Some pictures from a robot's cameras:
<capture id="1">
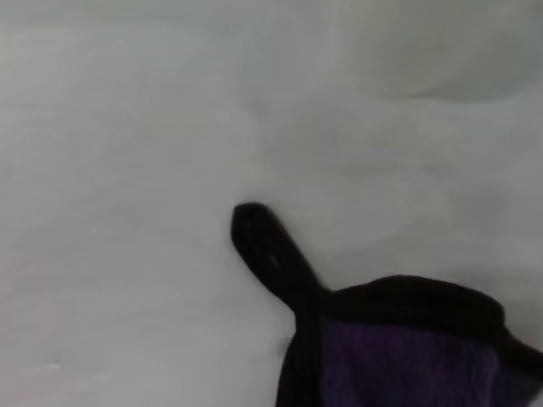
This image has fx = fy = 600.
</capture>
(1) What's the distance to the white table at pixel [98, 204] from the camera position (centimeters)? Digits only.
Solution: 20.2
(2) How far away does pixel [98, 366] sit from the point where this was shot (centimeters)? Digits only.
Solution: 19.4
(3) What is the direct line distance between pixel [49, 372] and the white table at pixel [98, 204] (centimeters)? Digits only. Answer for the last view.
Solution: 5.5
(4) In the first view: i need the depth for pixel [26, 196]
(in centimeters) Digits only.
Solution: 20.1
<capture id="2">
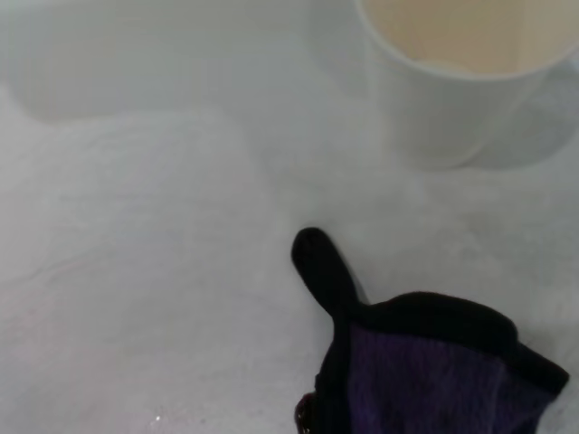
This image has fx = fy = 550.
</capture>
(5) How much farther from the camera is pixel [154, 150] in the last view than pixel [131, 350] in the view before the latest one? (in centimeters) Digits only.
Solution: 3.4
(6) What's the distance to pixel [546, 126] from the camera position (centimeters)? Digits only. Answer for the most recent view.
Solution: 22.7
